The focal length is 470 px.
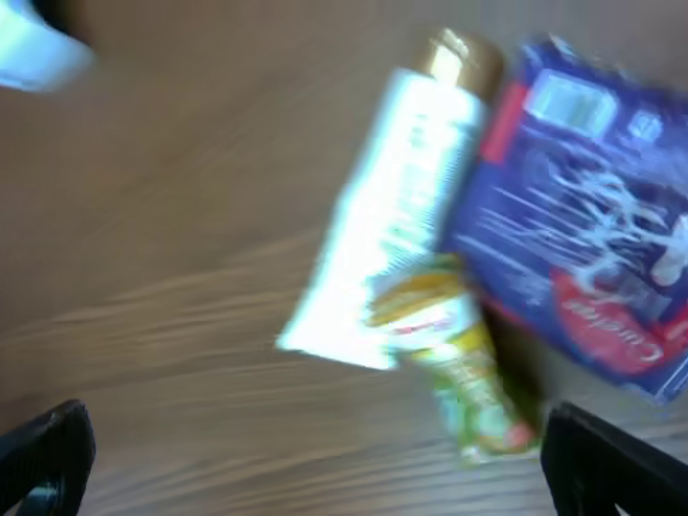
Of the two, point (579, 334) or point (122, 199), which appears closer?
point (579, 334)

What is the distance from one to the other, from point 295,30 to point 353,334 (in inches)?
8.59

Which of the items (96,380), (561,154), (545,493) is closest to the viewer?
(561,154)

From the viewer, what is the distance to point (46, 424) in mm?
78

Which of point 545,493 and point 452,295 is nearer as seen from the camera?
point 452,295

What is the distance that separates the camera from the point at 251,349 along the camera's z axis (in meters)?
0.379

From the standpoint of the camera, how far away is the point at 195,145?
37.5 cm

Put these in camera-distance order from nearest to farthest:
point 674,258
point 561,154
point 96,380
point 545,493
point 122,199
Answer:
1. point 674,258
2. point 561,154
3. point 545,493
4. point 122,199
5. point 96,380

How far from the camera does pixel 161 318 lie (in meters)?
0.412

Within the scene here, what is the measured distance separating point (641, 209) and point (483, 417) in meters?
0.122

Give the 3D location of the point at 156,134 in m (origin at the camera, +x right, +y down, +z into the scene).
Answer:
(-0.161, -0.107, 0.389)

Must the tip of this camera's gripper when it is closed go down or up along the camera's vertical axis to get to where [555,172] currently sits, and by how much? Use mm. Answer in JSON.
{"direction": "up", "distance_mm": 74}

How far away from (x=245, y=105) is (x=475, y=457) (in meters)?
0.289

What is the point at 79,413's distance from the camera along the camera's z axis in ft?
0.293

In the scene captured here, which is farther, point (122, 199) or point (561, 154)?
point (122, 199)

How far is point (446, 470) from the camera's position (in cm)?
33.0

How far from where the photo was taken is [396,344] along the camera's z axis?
24.3cm

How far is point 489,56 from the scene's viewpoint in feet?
0.850

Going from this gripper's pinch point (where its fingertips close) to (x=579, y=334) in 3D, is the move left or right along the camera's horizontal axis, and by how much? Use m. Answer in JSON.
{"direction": "right", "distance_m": 0.116}

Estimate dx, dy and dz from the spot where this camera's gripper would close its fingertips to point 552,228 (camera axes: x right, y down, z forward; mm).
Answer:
(104, -48, 130)

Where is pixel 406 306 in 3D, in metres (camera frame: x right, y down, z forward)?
(0.031, 0.024, 0.236)

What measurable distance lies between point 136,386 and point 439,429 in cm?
28.7

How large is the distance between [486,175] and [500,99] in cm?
6.2

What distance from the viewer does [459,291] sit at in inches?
8.88

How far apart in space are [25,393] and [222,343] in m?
0.299

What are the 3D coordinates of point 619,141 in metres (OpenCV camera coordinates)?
(0.120, -0.051, 0.208)

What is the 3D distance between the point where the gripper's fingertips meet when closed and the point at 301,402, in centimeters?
28.6
